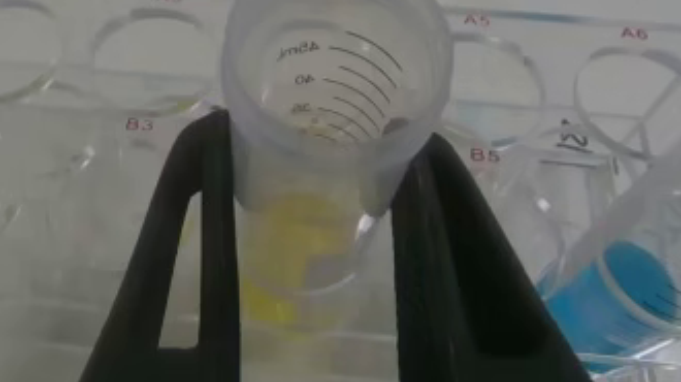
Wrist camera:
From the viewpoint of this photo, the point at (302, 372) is 19.0 cm away.
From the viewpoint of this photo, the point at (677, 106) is 24.7 cm away.
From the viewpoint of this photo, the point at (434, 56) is 10.5 cm away.
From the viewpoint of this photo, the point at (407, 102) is 11.3 cm away.
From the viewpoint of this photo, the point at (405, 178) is 11.2 cm away.
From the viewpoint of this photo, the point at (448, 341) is 8.5 cm away.
